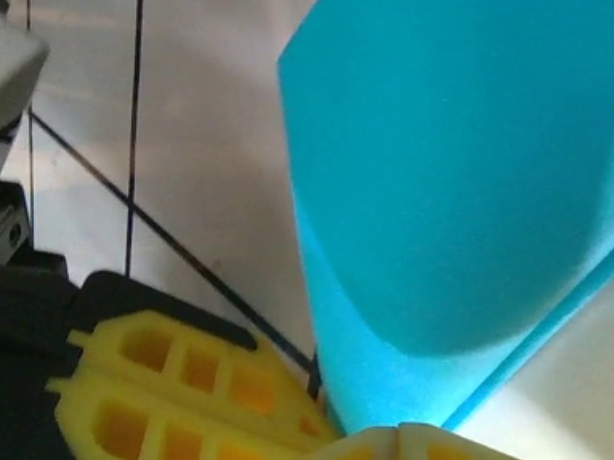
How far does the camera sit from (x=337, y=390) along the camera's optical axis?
12.5 cm

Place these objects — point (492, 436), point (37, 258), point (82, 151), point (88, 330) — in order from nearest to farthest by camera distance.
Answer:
point (492, 436) → point (88, 330) → point (37, 258) → point (82, 151)

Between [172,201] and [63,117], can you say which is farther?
[63,117]

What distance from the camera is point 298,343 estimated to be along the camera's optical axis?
152 millimetres

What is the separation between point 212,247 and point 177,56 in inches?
2.09

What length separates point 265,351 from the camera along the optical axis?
0.150 m

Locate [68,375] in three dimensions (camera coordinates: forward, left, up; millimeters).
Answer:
(123, 44, -27)

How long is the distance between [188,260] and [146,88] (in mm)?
53

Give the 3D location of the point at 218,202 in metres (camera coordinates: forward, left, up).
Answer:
(0.172, 0.023, 0.007)

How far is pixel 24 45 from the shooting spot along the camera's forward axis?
93mm

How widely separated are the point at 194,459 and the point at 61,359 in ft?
0.102

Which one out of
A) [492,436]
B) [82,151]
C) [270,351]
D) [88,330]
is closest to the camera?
[492,436]

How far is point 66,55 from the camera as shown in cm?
24.1

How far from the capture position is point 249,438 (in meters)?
0.129

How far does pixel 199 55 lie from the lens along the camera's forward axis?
0.168m

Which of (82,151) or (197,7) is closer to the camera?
(197,7)

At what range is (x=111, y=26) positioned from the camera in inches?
8.19

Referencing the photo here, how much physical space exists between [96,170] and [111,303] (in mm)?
108

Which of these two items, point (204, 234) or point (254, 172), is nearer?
point (254, 172)

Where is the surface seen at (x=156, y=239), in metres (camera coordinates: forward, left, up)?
(0.206, 0.047, -0.003)

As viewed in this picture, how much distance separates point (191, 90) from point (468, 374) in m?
0.110

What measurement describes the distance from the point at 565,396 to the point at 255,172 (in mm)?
89

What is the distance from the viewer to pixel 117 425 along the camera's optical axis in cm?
12.2
